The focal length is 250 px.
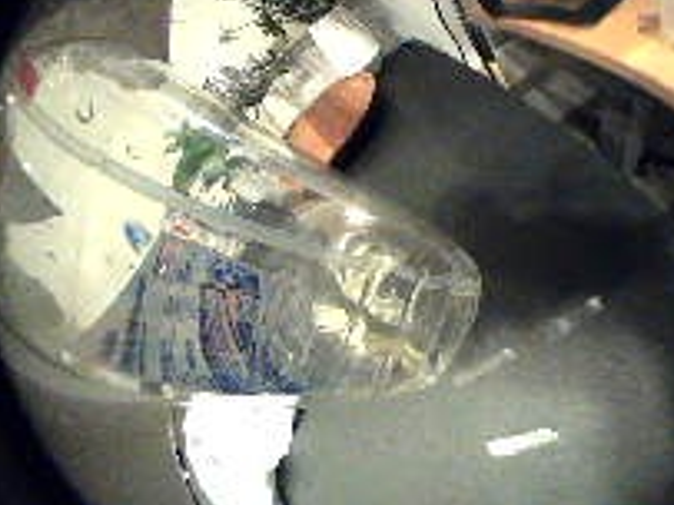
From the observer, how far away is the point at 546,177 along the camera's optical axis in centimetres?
15.0

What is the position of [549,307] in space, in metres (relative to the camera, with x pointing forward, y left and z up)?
(0.130, -0.141, -0.046)

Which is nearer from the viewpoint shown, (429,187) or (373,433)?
(373,433)

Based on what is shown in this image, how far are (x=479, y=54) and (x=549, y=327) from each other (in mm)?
404

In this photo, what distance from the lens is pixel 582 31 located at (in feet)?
0.442

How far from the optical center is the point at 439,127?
26.0 cm

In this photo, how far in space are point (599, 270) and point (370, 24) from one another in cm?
64.7

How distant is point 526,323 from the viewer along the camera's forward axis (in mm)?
141

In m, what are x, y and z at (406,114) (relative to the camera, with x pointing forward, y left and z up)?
(0.318, -0.091, 0.199)

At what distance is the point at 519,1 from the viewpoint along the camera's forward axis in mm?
224

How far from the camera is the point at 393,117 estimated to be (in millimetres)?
337

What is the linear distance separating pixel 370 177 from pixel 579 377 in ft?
1.005

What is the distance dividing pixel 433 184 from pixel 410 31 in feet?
1.642

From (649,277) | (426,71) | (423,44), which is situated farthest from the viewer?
(423,44)

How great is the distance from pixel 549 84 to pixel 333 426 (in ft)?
3.509

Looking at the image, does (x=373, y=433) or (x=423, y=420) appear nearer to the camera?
(x=423, y=420)

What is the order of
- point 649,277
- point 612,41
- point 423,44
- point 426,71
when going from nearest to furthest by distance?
point 649,277 → point 612,41 → point 426,71 → point 423,44

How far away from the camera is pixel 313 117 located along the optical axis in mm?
457

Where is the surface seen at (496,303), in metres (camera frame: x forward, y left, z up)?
(0.161, -0.115, -0.043)

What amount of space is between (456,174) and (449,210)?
0.139ft

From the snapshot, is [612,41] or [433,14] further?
[433,14]

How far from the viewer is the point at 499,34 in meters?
0.409

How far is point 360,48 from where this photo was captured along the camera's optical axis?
0.381 metres
